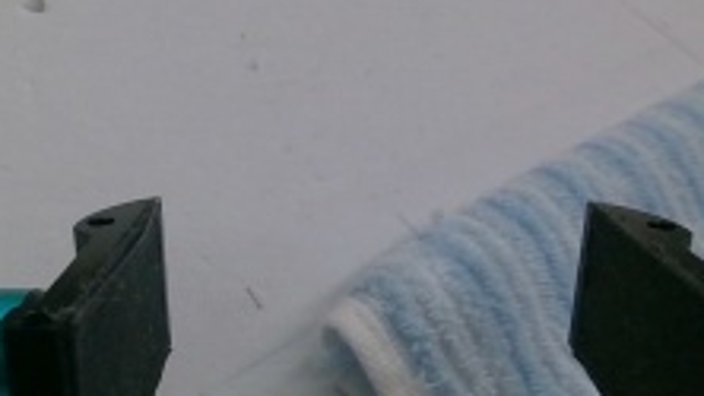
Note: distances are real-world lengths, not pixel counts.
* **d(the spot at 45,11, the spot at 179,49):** 4 cm
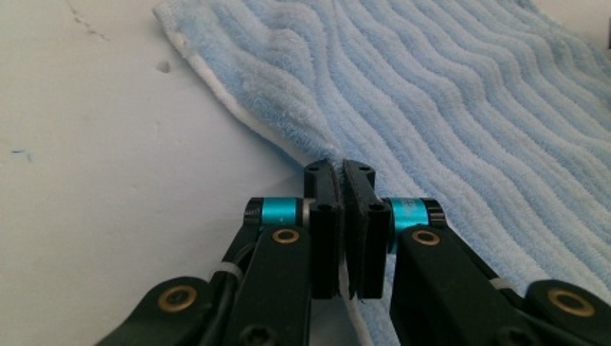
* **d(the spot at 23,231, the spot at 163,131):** 5 cm
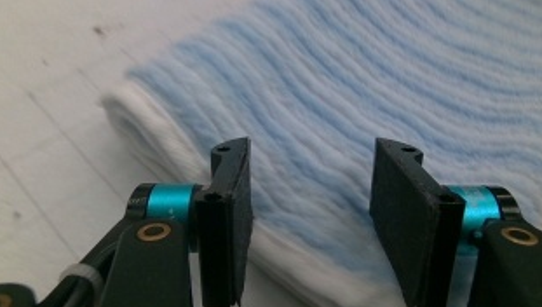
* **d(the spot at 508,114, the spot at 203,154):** 13 cm
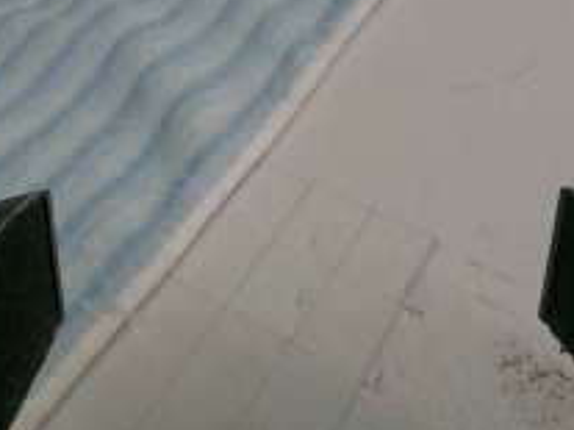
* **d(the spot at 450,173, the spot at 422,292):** 4 cm
